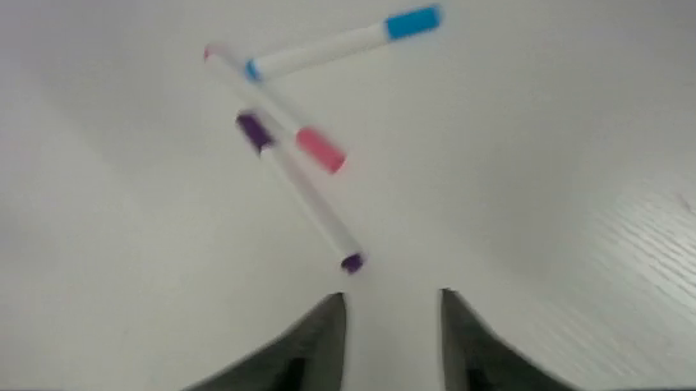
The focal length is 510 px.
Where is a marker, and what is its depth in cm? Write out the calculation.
Location: (422, 21)
Opposite edges: (245, 73), (440, 14)
Apparent span = √((440 - 245)² + (73 - 14)²) = 204 px
Physical span ≈ 12.3 cm
Distance from the camera = focal length × physical span / apparent span = 510 × 12.3 / 204 = 30.8 cm
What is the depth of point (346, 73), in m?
0.30
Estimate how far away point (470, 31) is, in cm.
27.9
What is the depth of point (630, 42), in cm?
25.7
